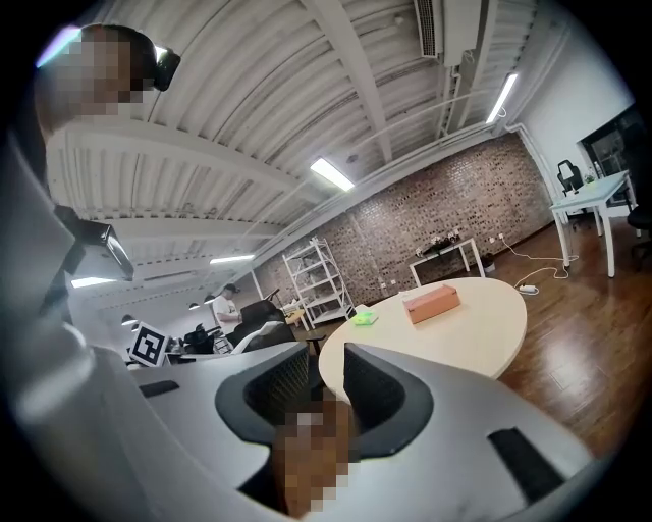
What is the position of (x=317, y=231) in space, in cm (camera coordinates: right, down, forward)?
(-26.5, -71.7, 404.8)

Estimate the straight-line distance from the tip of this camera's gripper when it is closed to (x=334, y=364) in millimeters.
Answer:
668

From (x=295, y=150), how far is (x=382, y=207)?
2.225 m

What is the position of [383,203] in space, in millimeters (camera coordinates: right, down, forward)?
(1297, -1281, 3326)

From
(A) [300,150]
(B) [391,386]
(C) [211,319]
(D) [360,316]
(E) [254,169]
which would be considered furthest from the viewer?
(C) [211,319]

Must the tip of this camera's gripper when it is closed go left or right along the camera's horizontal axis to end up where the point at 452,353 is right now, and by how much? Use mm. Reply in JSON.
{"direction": "right", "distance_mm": 384}

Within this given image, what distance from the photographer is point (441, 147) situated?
2420 mm

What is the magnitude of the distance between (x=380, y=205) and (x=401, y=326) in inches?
126.75

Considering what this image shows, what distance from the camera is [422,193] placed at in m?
2.940

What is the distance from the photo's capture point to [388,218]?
130.09 inches

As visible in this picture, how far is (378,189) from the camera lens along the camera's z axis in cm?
328.6

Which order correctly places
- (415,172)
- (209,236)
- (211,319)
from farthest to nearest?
(211,319), (415,172), (209,236)

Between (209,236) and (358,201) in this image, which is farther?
(358,201)

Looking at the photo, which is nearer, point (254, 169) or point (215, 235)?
point (254, 169)

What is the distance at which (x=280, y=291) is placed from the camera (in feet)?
14.933

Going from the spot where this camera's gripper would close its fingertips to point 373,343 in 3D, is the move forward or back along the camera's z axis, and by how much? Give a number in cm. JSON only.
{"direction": "forward", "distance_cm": 55.4}

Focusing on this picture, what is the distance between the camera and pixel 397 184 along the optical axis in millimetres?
3153

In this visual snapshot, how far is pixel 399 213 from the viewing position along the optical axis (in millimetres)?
3193

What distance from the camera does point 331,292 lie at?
12.757ft

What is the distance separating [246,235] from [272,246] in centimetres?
131.0

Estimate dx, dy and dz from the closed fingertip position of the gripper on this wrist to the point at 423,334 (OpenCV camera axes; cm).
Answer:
(39.6, 25.5, 42.3)

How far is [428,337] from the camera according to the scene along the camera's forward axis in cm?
48.9

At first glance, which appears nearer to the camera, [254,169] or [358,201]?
[254,169]

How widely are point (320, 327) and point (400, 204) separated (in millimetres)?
3408

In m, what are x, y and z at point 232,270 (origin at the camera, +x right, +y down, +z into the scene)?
(-3.407, 0.426, 5.043)

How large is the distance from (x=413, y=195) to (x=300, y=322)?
435.4 centimetres

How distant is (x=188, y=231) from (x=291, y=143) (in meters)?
2.286
